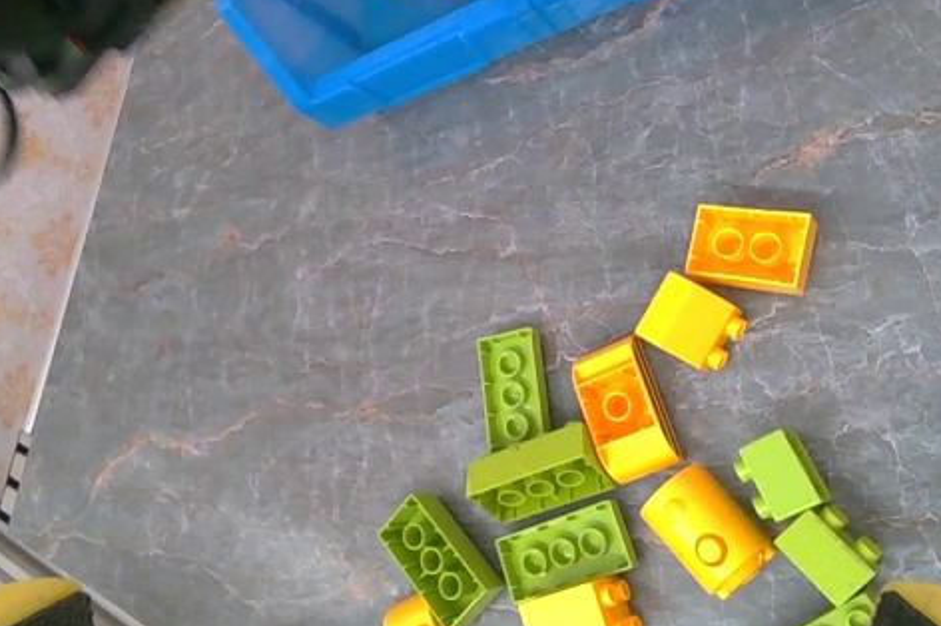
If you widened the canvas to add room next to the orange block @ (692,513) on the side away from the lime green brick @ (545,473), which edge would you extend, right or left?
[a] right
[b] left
[a]
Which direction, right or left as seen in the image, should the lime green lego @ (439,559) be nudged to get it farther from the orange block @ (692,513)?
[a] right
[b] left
[b]
